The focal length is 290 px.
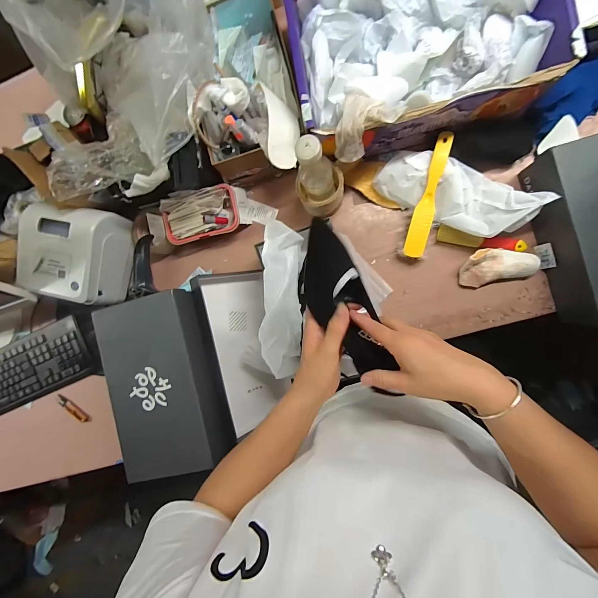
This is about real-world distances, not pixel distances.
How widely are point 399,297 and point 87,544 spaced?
1.998m

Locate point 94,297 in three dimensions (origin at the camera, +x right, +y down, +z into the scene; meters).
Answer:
(-0.418, -0.004, 0.585)

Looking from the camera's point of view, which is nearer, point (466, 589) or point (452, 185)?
point (466, 589)

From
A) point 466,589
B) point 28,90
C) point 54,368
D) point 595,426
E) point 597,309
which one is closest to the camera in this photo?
point 466,589

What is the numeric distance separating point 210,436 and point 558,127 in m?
0.809

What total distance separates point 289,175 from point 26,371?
76.9cm

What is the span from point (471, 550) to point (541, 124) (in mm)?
661

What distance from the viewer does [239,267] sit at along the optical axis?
664 mm

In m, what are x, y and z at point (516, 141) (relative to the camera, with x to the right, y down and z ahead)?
(0.403, -0.292, 0.529)

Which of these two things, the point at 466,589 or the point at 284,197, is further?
the point at 284,197

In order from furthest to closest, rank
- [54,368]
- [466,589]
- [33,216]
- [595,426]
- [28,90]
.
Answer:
[595,426] > [28,90] > [54,368] > [33,216] > [466,589]

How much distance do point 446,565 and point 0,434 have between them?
3.372 ft

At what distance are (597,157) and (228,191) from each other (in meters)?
0.619

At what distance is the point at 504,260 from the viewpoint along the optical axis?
527 millimetres

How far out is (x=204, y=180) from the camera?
54.2 cm

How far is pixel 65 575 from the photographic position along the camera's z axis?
1.454 metres

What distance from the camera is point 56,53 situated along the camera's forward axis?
0.367m

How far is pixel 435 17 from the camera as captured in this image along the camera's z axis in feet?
1.584

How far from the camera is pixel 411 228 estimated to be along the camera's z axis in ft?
1.808

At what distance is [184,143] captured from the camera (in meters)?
0.513

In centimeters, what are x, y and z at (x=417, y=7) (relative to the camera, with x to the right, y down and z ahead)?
(19.8, -48.6, 47.7)

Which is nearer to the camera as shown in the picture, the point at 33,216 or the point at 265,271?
the point at 265,271

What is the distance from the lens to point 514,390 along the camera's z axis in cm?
27.4
